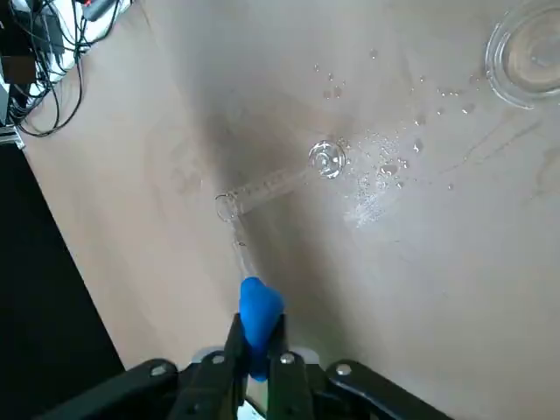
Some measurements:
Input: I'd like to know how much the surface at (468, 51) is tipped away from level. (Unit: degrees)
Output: 0 deg.
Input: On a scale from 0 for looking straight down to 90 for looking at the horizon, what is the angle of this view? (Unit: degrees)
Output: 40 deg.
